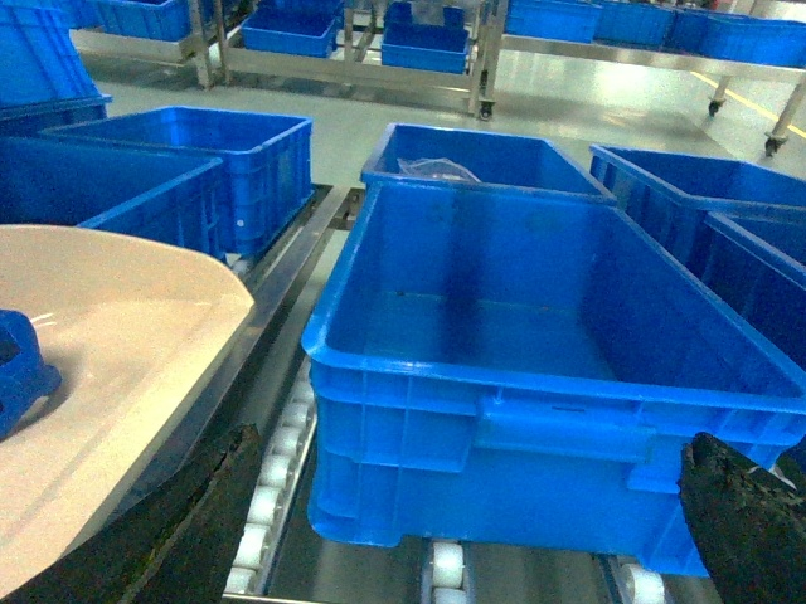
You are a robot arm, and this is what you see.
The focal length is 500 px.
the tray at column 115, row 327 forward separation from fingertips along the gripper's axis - 167 millimeters.
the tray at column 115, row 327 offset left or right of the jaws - Left: 184 millimeters.
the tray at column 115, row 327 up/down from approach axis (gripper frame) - Down: 82 millimeters.
